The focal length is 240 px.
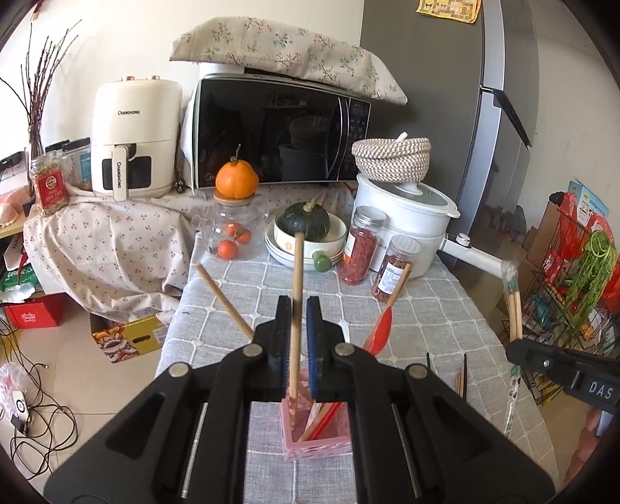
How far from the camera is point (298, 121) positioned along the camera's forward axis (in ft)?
1.633

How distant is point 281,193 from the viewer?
24.08 inches

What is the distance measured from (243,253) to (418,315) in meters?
0.371

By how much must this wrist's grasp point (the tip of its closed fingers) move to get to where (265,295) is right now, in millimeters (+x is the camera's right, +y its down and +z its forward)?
(-58, 53, 268)

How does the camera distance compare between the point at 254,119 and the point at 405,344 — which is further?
the point at 254,119

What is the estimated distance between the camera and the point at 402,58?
1.862 feet

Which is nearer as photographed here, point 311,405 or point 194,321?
point 311,405

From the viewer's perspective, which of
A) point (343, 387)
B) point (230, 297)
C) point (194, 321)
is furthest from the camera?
point (230, 297)

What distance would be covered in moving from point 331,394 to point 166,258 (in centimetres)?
55.0

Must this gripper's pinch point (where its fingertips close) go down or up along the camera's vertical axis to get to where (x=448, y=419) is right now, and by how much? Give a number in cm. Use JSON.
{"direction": "down", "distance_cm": 1.6}

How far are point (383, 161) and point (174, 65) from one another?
0.677m

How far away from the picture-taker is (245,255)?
486mm

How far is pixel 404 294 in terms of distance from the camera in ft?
1.447

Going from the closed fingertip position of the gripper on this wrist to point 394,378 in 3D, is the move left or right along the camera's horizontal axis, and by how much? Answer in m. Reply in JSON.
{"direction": "right", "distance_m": 0.031}

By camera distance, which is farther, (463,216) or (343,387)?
(463,216)

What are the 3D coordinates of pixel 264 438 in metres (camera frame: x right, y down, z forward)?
(-0.038, 0.214, 0.196)

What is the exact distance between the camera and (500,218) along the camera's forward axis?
730mm

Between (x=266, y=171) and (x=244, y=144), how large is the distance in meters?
0.088

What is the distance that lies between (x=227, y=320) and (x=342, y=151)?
49.3cm

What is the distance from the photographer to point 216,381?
6.2cm

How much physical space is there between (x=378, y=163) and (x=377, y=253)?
17.6 cm

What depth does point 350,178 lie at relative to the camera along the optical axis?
65.0 centimetres

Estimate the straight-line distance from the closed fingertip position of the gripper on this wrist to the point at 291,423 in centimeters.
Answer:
10.5

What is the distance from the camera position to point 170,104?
0.416m

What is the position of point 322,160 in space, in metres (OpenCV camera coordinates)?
(0.060, -0.217, 0.591)

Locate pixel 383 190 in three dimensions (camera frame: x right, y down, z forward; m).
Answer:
(0.155, -0.099, 0.418)

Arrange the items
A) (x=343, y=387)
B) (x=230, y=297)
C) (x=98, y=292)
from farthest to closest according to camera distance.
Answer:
(x=98, y=292) > (x=230, y=297) > (x=343, y=387)
